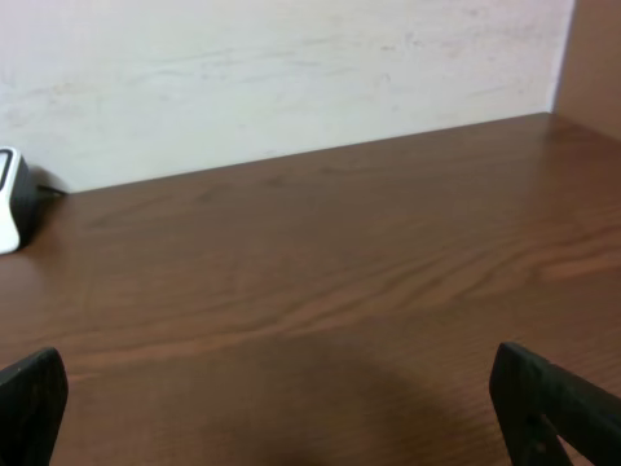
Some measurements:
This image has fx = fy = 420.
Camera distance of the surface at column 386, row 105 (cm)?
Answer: 59.2 cm
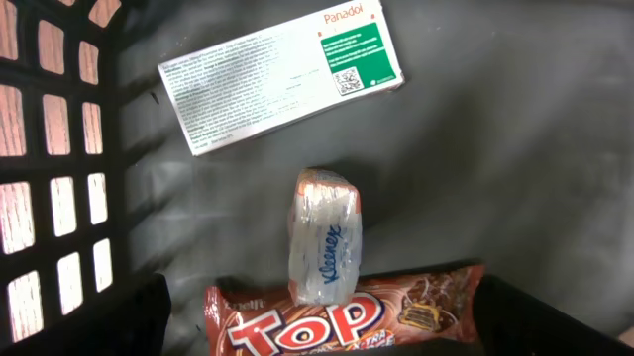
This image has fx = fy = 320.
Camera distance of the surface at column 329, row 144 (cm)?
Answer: 20.1 cm
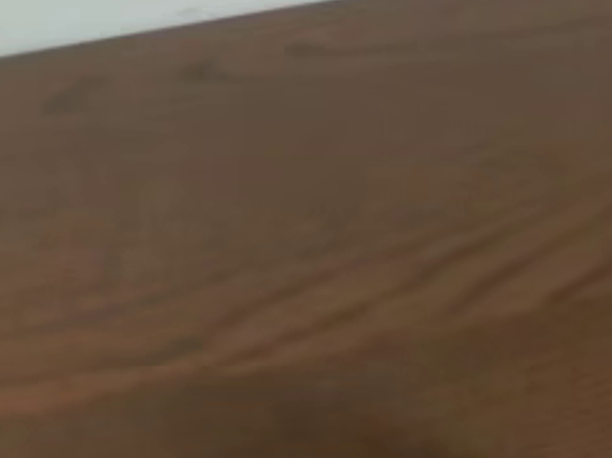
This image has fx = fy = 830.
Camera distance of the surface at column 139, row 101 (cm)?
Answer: 49.9 cm
